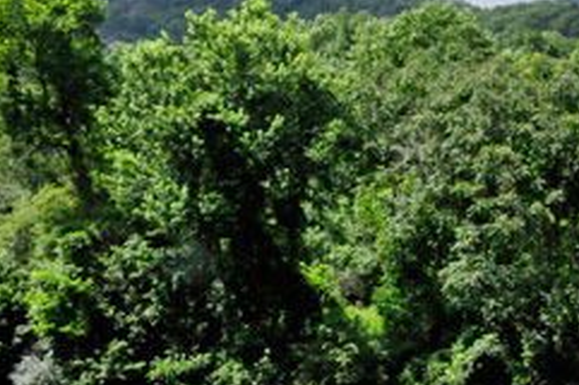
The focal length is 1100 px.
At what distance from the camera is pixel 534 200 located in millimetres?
25341

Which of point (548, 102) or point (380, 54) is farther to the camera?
point (380, 54)

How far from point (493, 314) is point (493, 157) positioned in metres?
3.51

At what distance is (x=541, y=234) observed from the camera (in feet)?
83.2

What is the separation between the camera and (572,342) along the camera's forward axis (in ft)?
83.2

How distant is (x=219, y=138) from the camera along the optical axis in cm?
2529

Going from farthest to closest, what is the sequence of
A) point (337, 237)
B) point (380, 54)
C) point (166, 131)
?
point (380, 54) → point (337, 237) → point (166, 131)

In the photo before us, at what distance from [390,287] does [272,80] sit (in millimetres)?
5787

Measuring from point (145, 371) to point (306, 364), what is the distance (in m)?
3.94

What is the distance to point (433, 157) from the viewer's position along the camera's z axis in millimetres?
26221

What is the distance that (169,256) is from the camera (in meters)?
25.8

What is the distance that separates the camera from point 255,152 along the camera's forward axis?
2511 centimetres

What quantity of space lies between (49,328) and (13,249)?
3.22 metres

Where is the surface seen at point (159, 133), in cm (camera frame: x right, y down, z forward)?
(-299, -135, 2535)

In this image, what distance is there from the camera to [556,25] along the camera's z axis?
81380 millimetres

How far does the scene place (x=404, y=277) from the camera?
26839 mm

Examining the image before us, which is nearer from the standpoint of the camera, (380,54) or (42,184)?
(42,184)

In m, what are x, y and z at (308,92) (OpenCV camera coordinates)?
(0.42, -2.29, 25.93)

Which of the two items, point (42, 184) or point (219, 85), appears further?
point (42, 184)

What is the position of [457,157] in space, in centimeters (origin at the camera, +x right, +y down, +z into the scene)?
(384, -77, 2576)

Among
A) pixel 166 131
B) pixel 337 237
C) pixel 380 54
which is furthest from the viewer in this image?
pixel 380 54

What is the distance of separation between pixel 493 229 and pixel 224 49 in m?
7.37

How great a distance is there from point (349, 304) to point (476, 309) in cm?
475
